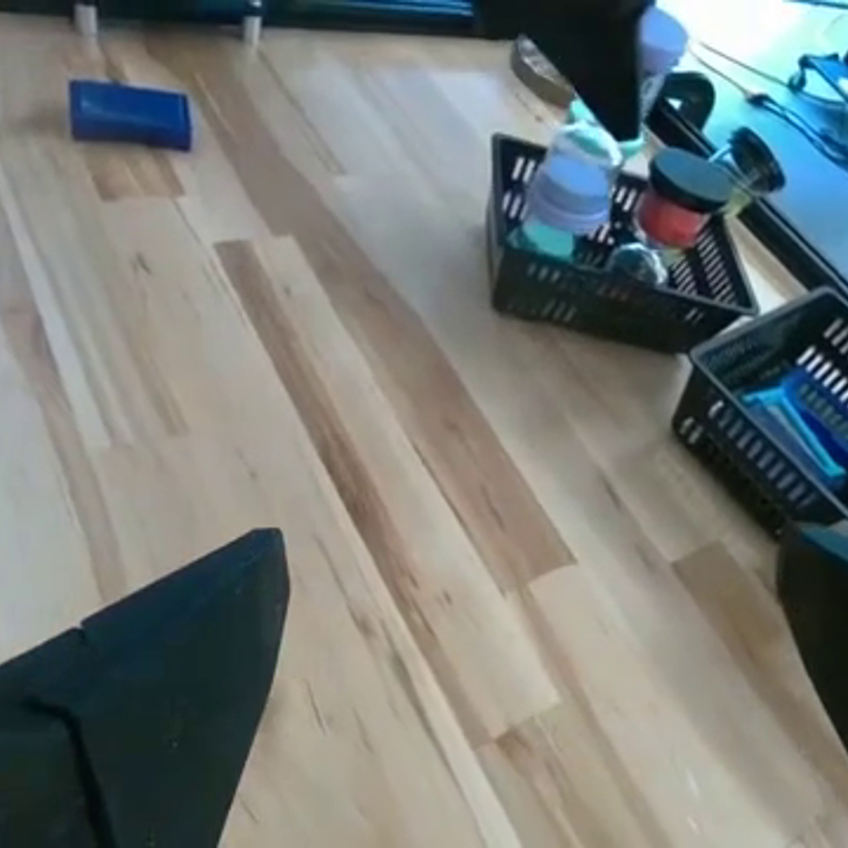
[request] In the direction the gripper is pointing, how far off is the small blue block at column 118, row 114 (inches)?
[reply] Looks like 13.8 in.
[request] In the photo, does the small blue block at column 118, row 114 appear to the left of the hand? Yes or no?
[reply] Yes.
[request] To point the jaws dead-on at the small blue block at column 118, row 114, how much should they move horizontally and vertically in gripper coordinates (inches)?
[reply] It's 8.2 in left and 2.7 in up in the gripper's frame.
